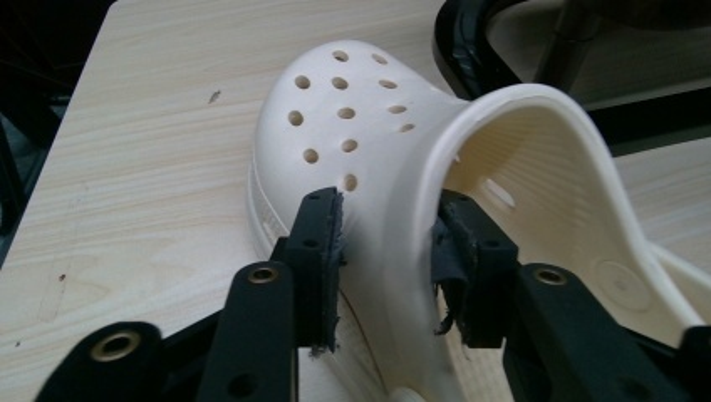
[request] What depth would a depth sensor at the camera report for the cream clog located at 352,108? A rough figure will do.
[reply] 0.16 m
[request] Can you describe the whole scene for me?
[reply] A pale clog with round holes across its toe sits on a light wood-grain surface. Two black gripper jaws reach in from the bottom of the view, one on either side of the edge of the shoe's opening. Some dark, black objects can be seen in the background at the top right.
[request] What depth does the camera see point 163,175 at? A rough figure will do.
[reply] 0.22 m
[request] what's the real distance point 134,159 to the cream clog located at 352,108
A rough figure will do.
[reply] 0.16 m
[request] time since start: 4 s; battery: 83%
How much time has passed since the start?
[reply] 4 seconds
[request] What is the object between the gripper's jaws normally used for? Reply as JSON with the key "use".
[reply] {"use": "worn on the foot as a casual slip-on shoe"}
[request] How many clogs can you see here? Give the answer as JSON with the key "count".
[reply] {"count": 1}
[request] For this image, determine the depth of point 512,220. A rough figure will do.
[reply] 0.15 m
